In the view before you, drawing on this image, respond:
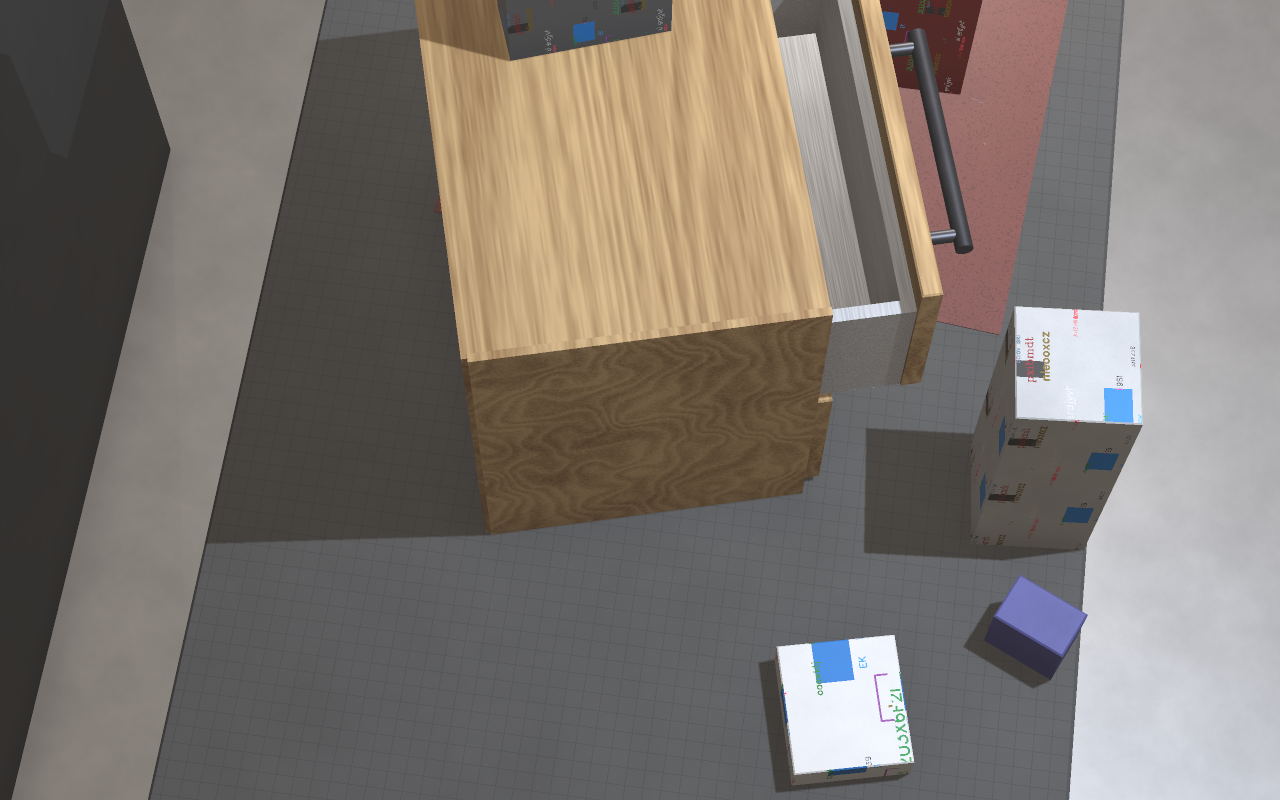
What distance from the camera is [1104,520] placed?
233.8 centimetres

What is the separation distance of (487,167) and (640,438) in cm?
19.3

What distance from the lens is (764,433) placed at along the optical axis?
4.935 ft

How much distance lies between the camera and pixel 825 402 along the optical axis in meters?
1.494

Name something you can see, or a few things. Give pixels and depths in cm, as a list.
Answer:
- block (1035,627): 151.9 cm

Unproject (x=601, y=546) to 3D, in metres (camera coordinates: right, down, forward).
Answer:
(-0.024, 0.093, 1.589)

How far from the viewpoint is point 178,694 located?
5.077ft

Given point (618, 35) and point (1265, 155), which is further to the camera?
point (1265, 155)

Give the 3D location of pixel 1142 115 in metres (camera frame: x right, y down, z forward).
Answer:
(0.504, -0.285, 2.515)

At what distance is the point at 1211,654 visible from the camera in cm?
228.5

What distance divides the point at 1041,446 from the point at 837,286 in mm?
163

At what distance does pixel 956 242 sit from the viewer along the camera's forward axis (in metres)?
1.456

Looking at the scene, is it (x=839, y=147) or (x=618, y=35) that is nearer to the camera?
(x=618, y=35)

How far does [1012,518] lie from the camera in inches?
60.88

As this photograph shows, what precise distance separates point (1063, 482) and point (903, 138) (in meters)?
0.233

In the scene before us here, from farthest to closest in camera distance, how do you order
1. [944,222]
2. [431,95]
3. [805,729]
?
1. [944,222]
2. [805,729]
3. [431,95]

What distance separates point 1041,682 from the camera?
5.098 ft

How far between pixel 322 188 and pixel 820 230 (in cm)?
36.6
